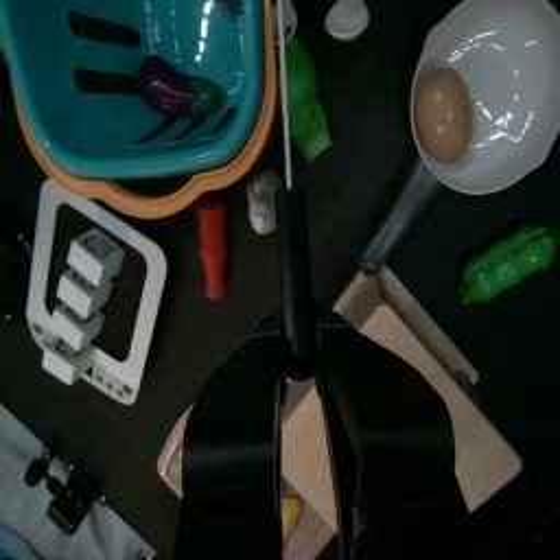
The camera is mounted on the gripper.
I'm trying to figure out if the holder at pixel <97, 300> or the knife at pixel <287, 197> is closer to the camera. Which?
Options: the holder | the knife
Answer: the knife
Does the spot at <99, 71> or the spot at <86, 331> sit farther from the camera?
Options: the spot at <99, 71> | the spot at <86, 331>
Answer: the spot at <86, 331>
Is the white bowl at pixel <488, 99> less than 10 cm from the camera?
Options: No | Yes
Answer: No
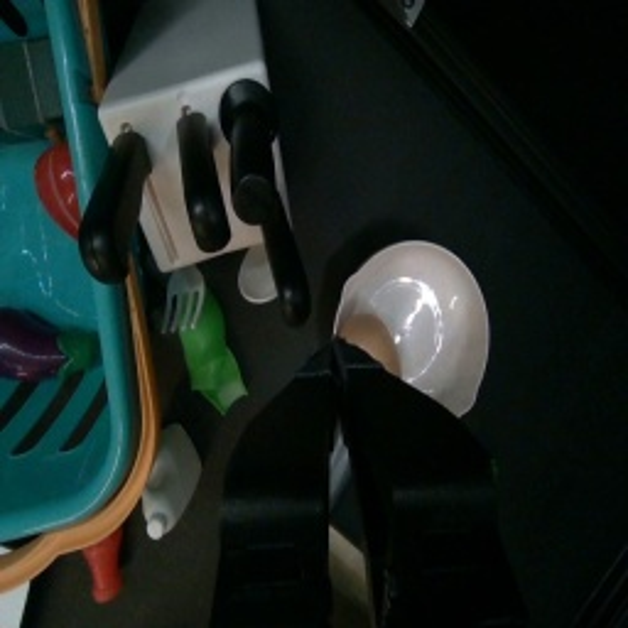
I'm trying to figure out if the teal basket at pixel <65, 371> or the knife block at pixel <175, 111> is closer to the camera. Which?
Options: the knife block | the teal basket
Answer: the knife block
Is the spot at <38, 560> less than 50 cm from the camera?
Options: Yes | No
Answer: Yes
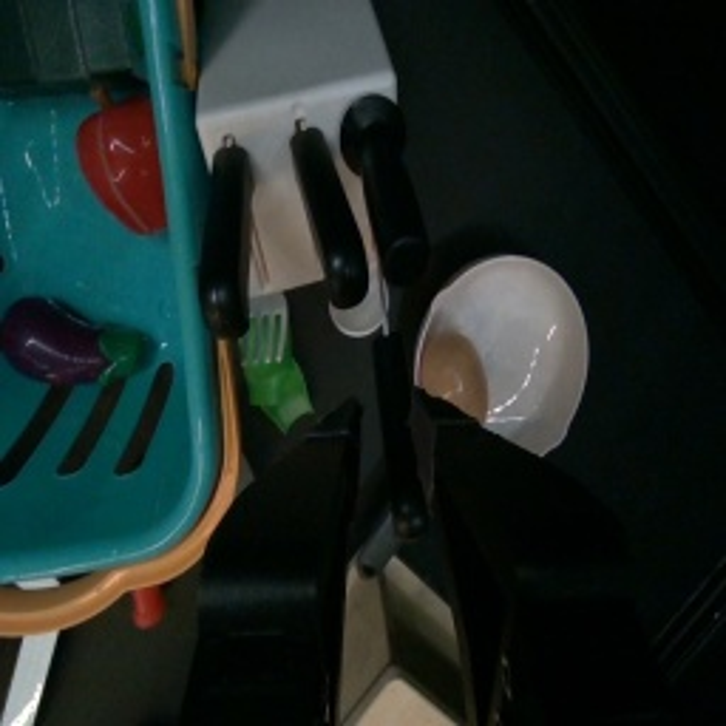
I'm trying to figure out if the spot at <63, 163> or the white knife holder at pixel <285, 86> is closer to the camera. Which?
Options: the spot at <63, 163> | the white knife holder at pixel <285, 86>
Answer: the white knife holder at pixel <285, 86>
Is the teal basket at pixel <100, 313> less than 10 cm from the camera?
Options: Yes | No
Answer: No
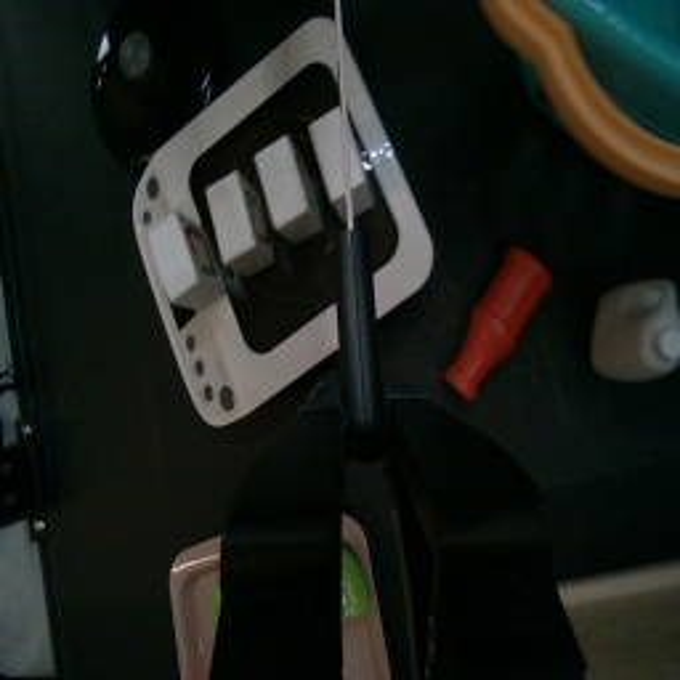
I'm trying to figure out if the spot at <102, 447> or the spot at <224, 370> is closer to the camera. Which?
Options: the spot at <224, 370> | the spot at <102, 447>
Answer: the spot at <224, 370>
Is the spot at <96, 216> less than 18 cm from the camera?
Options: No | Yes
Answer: No
